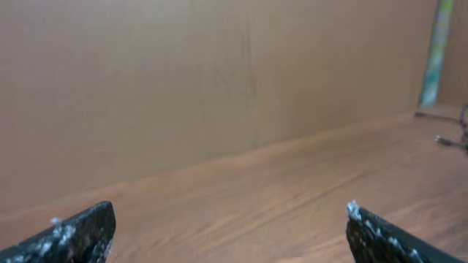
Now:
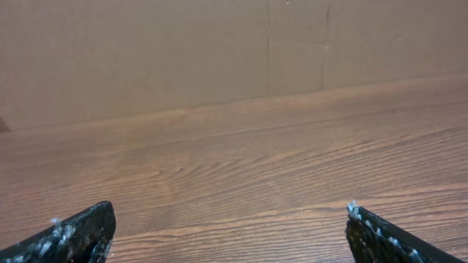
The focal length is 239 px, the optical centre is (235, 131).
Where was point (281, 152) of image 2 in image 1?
[221, 218]
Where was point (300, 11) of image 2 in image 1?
[227, 84]
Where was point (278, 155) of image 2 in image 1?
[219, 222]
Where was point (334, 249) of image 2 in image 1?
out of view
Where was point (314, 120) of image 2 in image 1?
[251, 180]
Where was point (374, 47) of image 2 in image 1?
[294, 108]
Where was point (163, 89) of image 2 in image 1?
[100, 164]
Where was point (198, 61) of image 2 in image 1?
[136, 134]
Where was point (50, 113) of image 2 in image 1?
out of view
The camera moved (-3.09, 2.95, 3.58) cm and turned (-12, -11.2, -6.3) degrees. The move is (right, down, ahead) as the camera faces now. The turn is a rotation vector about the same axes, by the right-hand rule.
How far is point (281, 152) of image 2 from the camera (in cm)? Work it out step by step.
Same point in image 1: (221, 218)
Lens distortion: small
Corrected for the turn = (221, 218) rotated by (12, 11.2, 6.3) degrees = (261, 165)
Parallax in x = 261 − 281 = -20 px
Pixels from centre = 261 − 235 = 26 px
Depth = (focal length × move right − pixels from centre × move ahead) / parallax = (239 × (-3.09) − 26 × 3.58) / (-20) = (-738.51 − 93.08) / (-20) = -831.59 / (-20) = 41.6 cm
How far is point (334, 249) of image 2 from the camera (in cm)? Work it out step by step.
Same point in image 1: out of view, so can't triangulate
Depth ≈ 25.6 cm
